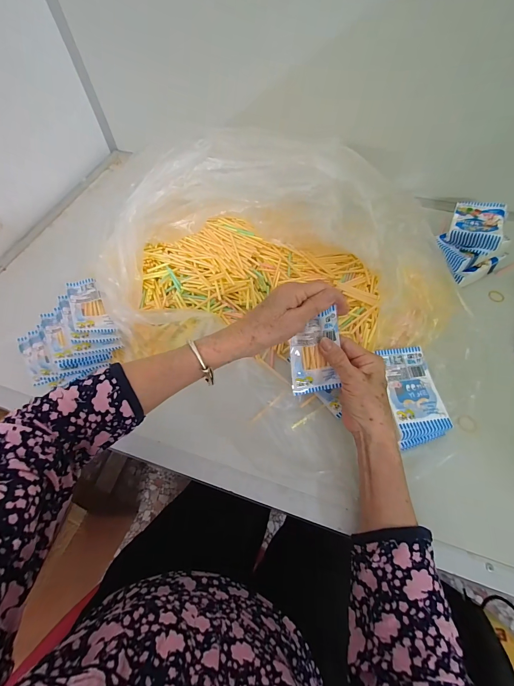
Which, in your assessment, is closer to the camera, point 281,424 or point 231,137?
point 281,424

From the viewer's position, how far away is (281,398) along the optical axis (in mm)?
414

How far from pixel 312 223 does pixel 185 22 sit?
62.5 cm

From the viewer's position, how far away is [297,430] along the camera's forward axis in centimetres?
38.7

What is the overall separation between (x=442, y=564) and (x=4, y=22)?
958 millimetres

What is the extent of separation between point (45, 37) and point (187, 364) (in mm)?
679

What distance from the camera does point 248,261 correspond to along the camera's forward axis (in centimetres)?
47.9

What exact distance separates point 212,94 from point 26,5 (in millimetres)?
389

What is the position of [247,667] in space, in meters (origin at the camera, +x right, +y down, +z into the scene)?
(-0.009, 0.292, 0.275)

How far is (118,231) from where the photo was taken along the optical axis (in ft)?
1.401

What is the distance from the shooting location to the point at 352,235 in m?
0.403

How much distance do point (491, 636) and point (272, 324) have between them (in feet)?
2.130

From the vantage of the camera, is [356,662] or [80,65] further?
[80,65]

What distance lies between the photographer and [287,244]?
0.509 meters

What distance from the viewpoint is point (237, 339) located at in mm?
306

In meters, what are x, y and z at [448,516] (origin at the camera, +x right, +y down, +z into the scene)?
(0.214, 0.194, 0.341)

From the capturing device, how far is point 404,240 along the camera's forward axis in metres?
0.365

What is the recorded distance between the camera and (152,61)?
26.99 inches

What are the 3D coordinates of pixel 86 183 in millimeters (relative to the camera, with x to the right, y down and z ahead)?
(-375, -352, 671)

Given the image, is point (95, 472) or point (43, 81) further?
point (95, 472)

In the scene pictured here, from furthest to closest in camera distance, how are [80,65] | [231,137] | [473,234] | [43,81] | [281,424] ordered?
[231,137]
[80,65]
[43,81]
[473,234]
[281,424]

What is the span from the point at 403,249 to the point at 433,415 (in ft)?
0.672

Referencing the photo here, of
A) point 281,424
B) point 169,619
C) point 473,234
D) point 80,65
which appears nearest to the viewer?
point 169,619
